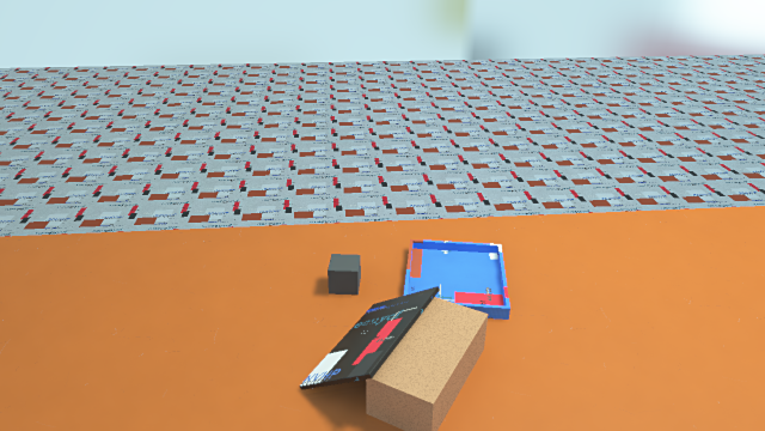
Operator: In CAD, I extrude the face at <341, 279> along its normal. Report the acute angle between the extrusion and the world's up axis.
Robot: 90°
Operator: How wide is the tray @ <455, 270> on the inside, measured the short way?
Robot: 0.111 m
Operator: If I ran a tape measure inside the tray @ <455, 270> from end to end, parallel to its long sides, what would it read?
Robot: 0.126 m
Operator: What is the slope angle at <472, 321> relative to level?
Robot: 0°
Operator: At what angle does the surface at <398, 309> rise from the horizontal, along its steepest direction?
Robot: 34°
